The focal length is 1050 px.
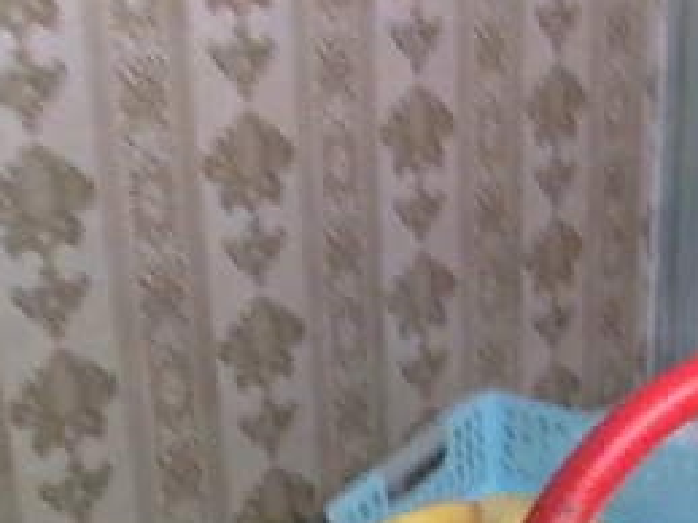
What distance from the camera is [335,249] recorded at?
2.576 ft

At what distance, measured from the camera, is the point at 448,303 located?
859mm

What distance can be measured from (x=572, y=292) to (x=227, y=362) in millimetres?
337

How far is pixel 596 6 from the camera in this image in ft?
2.808

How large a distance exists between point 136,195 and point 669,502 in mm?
436

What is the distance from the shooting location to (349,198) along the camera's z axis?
0.780 metres

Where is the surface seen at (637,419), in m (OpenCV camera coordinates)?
(0.019, 0.010, 0.069)

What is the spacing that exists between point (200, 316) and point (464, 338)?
242mm

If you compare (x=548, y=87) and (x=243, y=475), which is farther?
(x=548, y=87)

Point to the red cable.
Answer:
[667, 384]

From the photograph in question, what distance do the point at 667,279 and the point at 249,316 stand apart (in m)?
0.431

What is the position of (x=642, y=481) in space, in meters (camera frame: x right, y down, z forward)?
(0.218, 0.162, 0.774)

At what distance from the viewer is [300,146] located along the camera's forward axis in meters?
0.746

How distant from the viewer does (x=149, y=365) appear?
2.397 feet

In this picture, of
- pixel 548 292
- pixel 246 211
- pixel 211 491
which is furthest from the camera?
pixel 548 292

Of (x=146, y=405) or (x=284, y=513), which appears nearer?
(x=146, y=405)

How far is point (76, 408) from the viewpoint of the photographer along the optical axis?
710 millimetres

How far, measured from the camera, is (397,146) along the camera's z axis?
0.790 m
